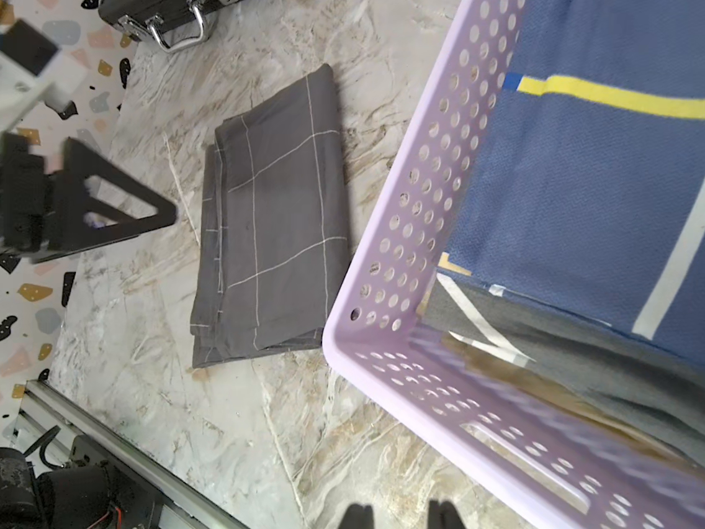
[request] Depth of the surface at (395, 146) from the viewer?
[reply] 36.2 cm
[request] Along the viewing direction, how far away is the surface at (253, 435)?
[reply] 39.3 cm
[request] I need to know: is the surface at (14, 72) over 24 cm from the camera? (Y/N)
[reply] Y
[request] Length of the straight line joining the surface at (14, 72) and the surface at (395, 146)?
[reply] 26.2 cm
